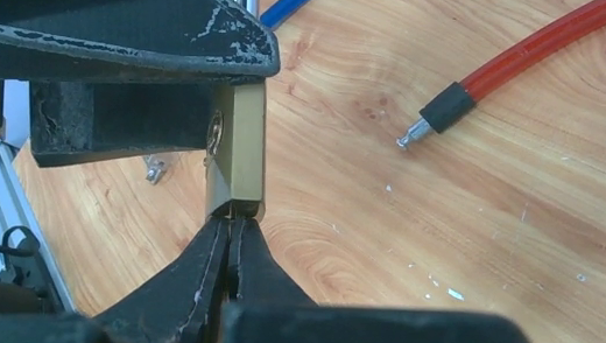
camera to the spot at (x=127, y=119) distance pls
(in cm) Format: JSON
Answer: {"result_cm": 17.8}
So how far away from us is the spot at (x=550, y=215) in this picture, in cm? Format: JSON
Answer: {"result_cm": 24.6}
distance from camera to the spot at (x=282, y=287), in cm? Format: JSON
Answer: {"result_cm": 9.0}
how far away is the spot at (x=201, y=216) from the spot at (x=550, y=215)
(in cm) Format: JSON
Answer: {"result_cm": 23.0}
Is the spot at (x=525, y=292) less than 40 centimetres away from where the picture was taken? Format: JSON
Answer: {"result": true}
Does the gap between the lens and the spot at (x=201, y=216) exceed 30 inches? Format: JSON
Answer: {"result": false}
